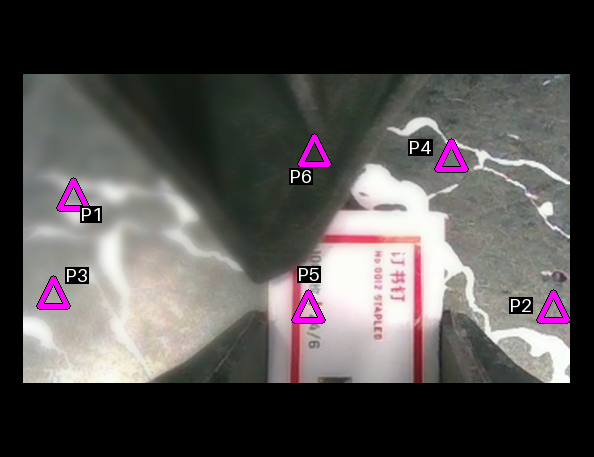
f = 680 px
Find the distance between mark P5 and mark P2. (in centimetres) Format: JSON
{"estimate_cm": 6}
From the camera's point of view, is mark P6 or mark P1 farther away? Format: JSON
{"estimate": "mark P1"}
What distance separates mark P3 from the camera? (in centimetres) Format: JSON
{"estimate_cm": 16}
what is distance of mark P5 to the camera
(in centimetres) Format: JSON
{"estimate_cm": 14}
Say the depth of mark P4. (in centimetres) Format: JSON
{"estimate_cm": 16}
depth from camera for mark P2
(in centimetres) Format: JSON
{"estimate_cm": 15}
